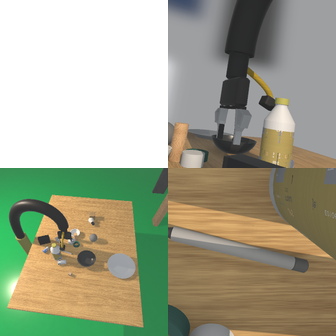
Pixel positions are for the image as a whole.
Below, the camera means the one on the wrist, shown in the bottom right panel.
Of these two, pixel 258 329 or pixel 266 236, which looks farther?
pixel 258 329

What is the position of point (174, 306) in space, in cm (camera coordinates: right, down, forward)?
(-7.0, 4.9, 16.2)

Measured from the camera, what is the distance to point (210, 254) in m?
0.148

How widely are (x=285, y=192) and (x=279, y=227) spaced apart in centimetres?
5.4

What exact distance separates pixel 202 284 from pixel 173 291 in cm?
2.6

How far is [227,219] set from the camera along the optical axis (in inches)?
5.46

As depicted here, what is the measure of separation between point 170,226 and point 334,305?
6.35 inches

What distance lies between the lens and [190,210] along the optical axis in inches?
5.26

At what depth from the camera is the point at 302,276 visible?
0.163m

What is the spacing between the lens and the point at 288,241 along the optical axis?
150 millimetres

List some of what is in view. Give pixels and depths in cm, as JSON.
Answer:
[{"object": "pen", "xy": [234, 248], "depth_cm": 13.6}]

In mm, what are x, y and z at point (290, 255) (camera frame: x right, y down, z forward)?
(32, 3, 155)

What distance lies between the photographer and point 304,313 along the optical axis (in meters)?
0.178

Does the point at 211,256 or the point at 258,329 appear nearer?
the point at 211,256

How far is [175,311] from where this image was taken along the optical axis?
0.523 ft

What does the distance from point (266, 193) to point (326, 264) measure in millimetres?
80

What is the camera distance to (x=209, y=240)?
0.133m
